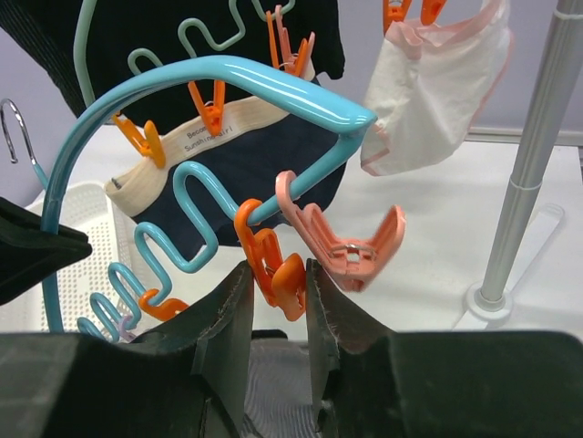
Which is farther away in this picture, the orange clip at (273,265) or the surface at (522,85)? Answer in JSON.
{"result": "surface at (522,85)"}
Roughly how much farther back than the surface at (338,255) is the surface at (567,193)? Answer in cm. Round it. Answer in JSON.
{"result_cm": 41}
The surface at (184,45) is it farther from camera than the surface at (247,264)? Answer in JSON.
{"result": true}
